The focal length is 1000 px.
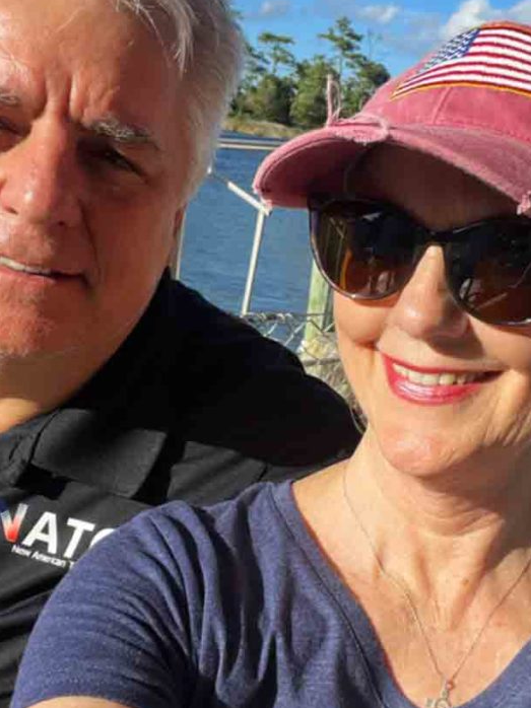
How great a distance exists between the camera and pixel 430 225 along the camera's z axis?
1.14m

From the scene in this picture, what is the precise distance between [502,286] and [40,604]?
3.24ft

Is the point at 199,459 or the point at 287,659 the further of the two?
the point at 199,459

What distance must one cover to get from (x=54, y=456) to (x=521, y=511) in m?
0.81

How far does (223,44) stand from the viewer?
1928 millimetres

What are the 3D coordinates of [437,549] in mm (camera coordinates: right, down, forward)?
(219, 249, 1269)

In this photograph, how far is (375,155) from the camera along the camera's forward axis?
1.18m

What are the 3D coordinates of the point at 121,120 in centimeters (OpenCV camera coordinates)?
(-24, -39, 167)

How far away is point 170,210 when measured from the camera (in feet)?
5.98

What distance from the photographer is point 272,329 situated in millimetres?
6779

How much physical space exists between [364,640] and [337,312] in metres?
0.39

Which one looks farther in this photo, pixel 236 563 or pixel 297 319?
pixel 297 319

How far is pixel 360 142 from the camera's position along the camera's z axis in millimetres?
1122

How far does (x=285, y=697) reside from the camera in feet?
3.56

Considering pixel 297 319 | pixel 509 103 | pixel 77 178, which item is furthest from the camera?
pixel 297 319

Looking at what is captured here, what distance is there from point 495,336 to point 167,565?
46 cm

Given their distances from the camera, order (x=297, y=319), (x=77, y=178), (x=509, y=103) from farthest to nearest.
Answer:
(x=297, y=319) → (x=77, y=178) → (x=509, y=103)

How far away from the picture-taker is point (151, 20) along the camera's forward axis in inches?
67.9

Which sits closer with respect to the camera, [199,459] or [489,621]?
[489,621]

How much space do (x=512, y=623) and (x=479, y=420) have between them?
264 millimetres

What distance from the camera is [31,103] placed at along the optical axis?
1627 millimetres

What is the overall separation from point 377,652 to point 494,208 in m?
0.52

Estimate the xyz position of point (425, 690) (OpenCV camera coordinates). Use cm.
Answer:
(18, 38, 113)
